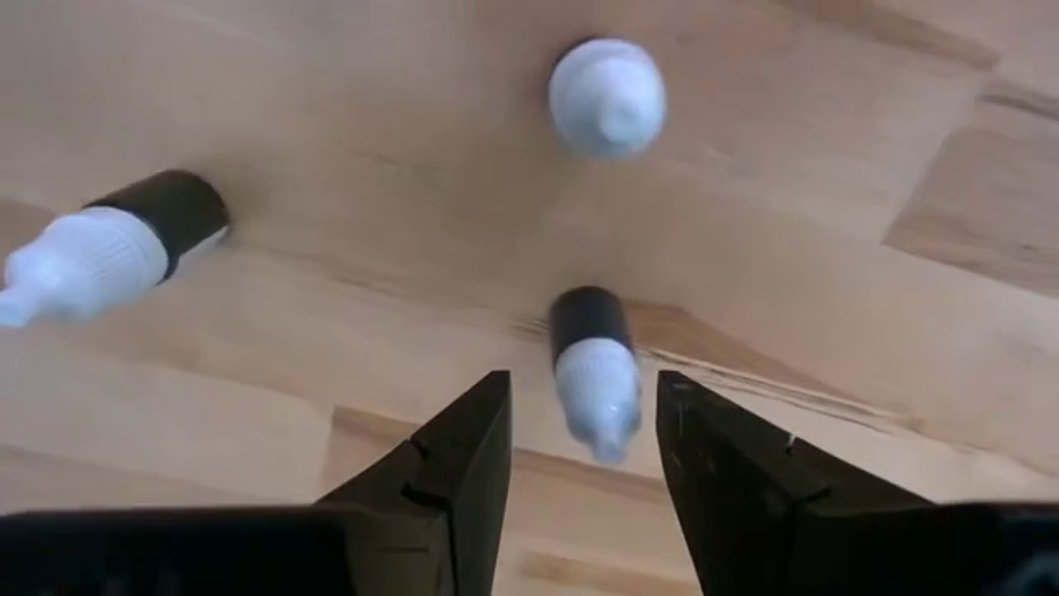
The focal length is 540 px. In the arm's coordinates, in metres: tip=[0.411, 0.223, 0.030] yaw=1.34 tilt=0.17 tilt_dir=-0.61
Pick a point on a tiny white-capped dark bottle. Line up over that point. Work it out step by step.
Tiny white-capped dark bottle: at (116, 247)
Where the gripper would land: (588, 392)
Error right in the image ≈ -0.085 m
Error up in the image ≈ 0.032 m
Image right, in the arm's axes = (cos(yaw), sin(yaw)) = (cos(1.34), sin(1.34)) = (0.229, 0.973)
Image up, in the arm's axes = (-sin(yaw), cos(yaw)) = (-0.973, 0.229)
Move = error right × image right + error up × image up = -0.085 × (0.229, 0.973) + 0.032 × (-0.973, 0.229) = (-0.051, -0.075) m
Goal = tip + move = (0.411, 0.223) + (-0.051, -0.075) = (0.360, 0.148) m
Distance to move = √((-0.051)² + (-0.075)²) = 0.091 m
Already lined up (within 0.02 m)? 0.091 ≥ 0.02, so no
